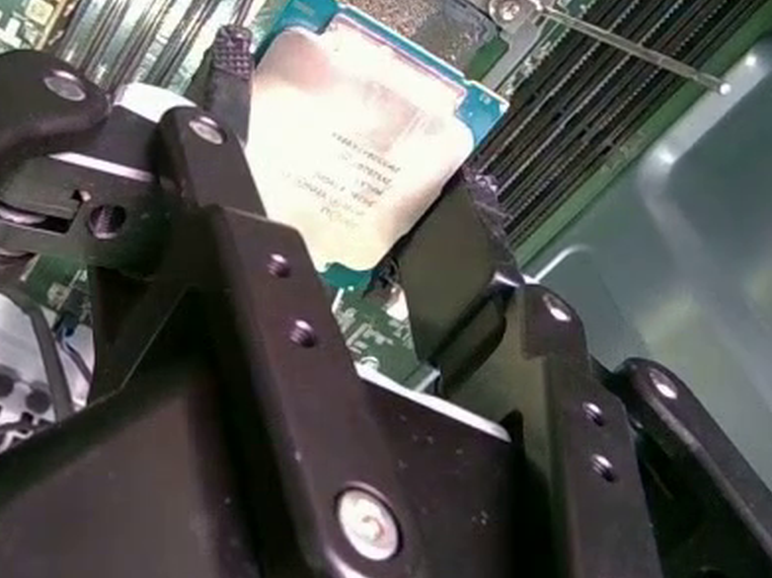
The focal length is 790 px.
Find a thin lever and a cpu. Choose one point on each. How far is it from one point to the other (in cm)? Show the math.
Thin lever: at (660, 60), depth ≈ 22.4 cm
Cpu: at (374, 141), depth ≈ 14.4 cm
Offset in the image plane ≈ 9.7 cm
Depth offset = 22.4 − 14.4 = 8.0 cm
Total distance = √(offset in the image plane² + depth offset²) = √(9.7² + 8.0²) = 12.6 cm
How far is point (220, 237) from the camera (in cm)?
8.6
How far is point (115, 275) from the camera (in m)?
0.111
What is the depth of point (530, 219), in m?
0.255
